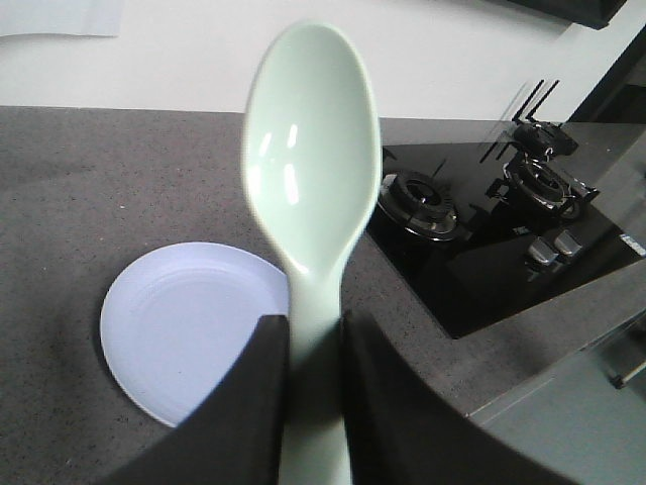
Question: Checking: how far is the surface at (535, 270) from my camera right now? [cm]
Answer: About 86.2 centimetres from the camera.

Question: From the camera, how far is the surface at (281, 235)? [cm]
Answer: The surface at (281, 235) sits about 12.9 centimetres away.

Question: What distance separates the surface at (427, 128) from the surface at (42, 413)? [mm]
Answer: Approximately 957 millimetres.

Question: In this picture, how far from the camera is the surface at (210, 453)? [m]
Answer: Around 0.065 metres.

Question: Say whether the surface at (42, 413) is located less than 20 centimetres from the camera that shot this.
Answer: no

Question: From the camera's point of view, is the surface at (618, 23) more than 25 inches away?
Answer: yes

